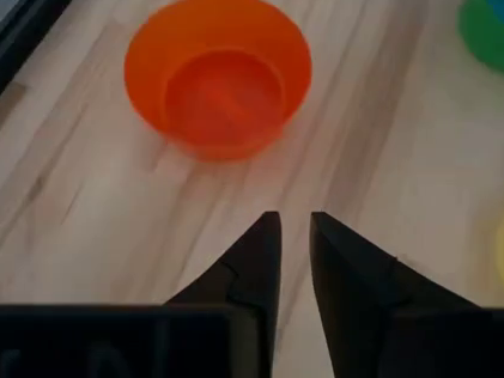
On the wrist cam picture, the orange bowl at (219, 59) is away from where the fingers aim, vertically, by 0.031 m up.
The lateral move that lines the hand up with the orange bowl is 0.047 m to the left.
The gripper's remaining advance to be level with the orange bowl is 0.216 m.
